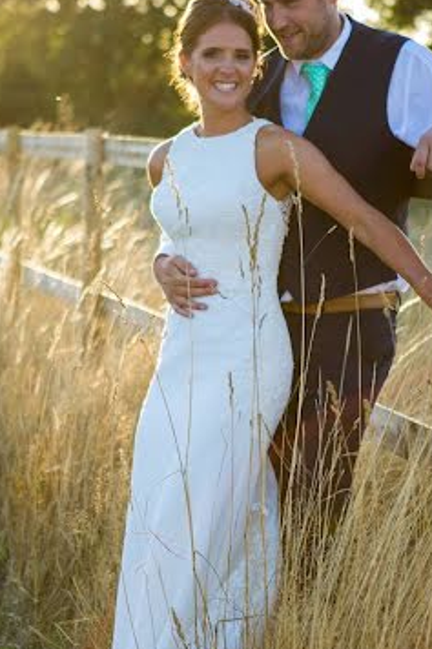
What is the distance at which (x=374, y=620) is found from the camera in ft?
10.7

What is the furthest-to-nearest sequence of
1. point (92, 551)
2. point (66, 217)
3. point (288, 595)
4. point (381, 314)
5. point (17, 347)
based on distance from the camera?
point (66, 217) > point (17, 347) > point (92, 551) > point (381, 314) > point (288, 595)

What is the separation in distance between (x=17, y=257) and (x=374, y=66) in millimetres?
3944

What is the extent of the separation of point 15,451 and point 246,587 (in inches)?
108

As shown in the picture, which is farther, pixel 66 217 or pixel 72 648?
pixel 66 217

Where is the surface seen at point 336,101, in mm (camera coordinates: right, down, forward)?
(313, -580, 3961)

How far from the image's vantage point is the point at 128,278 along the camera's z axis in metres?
6.49

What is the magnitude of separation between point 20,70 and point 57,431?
1844 centimetres

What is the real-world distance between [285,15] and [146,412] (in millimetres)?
1122

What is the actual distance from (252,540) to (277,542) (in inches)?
2.8

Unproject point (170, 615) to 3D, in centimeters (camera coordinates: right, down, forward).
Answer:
(-12, 75, 390)

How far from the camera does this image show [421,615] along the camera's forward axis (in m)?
3.35

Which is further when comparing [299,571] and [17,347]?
[17,347]

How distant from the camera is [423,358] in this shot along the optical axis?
5080 millimetres

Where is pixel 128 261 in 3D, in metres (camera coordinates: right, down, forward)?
(-0.38, -0.27, 6.66)

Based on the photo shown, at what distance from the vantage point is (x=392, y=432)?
169 inches

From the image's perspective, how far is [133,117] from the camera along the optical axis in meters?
19.5

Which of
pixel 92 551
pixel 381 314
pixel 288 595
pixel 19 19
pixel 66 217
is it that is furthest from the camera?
pixel 19 19

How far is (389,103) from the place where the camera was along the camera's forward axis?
12.8 feet

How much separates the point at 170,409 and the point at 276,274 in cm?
46

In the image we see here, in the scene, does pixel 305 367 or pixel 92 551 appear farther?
pixel 92 551

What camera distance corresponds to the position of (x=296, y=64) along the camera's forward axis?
414 cm

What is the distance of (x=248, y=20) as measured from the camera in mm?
3963
